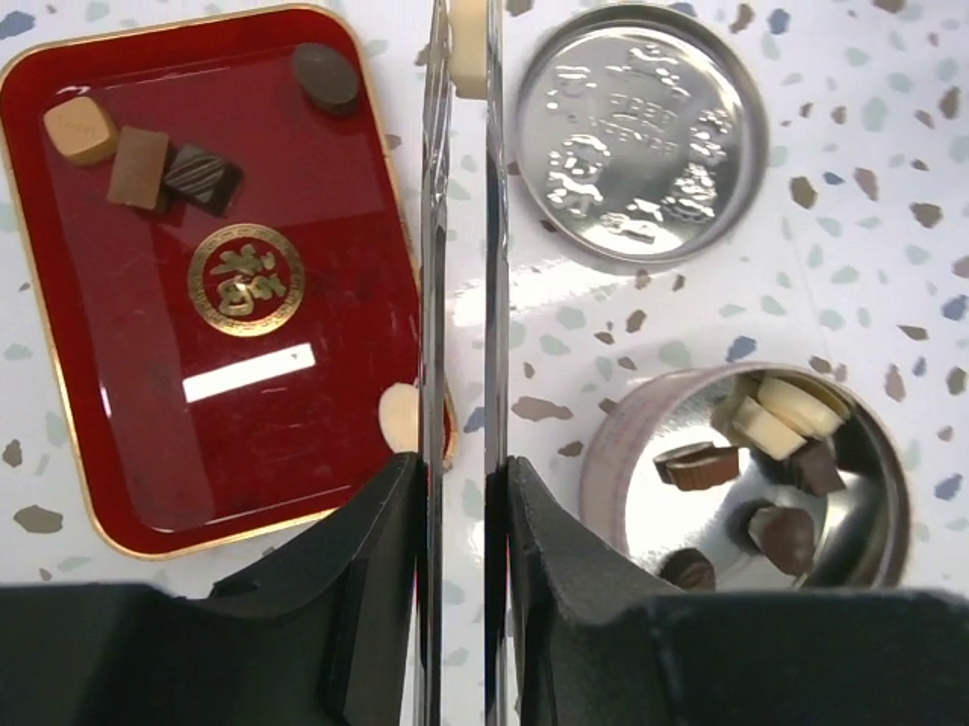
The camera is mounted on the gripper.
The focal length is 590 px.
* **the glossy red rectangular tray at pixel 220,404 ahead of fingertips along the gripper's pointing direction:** 9.6 centimeters
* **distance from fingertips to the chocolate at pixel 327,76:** 22.2 centimeters
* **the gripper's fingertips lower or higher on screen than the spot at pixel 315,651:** higher
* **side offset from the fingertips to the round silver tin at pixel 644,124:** 9.1 centimeters to the right
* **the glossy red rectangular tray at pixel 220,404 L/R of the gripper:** left
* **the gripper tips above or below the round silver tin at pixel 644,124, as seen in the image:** below
